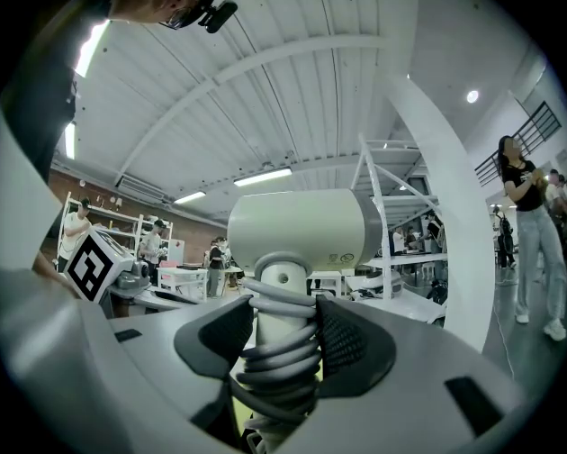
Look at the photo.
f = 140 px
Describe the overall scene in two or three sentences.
A gripper with two dark jaws is in the foreground of a large, bright indoor workspace, with a pale appliance that looks like a hair dryer between its jaws. Several people stand around the room near tables and shelves. The ceiling is high and white, with long lights and a curved beam.
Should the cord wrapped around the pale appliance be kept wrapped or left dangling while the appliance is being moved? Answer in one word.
Wrapped
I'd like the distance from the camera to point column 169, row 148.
about 1.84 meters
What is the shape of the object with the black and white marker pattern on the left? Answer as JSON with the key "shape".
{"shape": "cube"}
